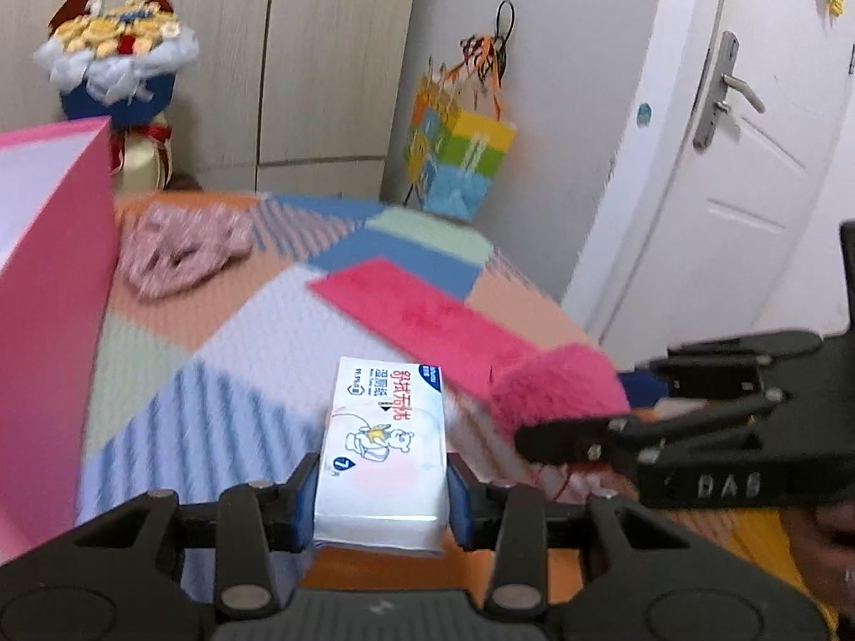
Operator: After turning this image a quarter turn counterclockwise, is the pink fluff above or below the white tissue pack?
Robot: above
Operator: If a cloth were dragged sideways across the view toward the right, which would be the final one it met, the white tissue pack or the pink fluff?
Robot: the pink fluff
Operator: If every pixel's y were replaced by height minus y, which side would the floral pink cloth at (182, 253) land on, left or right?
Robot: left
